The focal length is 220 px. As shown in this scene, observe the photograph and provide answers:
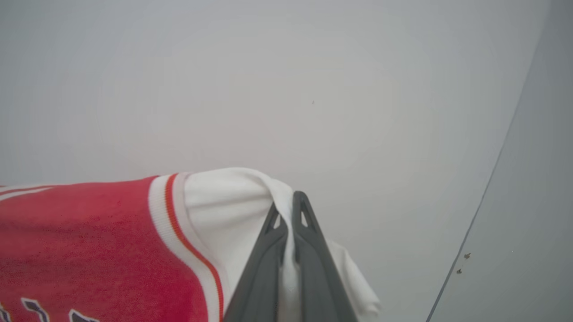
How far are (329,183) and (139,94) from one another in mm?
259

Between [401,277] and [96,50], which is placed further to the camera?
[401,277]

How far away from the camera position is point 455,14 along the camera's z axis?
0.26 m

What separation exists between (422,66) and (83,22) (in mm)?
415

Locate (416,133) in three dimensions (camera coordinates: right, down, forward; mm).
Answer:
(170, -35, 282)

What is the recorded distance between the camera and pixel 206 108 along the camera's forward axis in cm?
26.8

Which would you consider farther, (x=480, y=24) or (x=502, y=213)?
(x=502, y=213)

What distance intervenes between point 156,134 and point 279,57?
0.578 ft

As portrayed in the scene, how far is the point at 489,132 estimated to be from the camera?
0.961ft

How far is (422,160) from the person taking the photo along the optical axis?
284 mm

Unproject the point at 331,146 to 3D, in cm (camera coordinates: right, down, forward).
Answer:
(5.9, -1.7, 27.7)

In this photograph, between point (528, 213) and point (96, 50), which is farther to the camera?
point (528, 213)

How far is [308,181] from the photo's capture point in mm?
284

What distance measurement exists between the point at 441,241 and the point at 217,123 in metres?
0.34

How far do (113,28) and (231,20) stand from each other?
0.463ft

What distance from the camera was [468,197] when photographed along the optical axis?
0.977 feet

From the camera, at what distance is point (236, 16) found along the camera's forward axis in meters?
0.26

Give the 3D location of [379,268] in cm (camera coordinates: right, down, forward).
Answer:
(13.3, 15.3, 30.8)

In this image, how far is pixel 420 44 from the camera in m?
0.27

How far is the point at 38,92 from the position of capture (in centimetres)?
25.8

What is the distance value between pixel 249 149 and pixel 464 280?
41.5 cm
